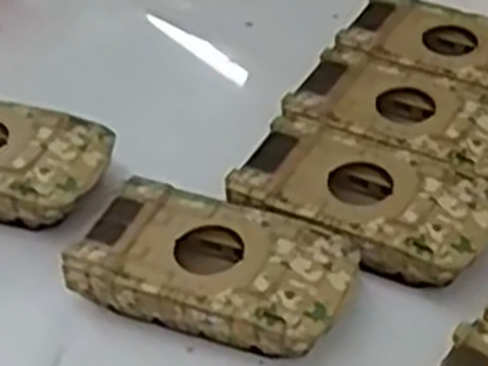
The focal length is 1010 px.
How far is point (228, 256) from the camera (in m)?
0.346
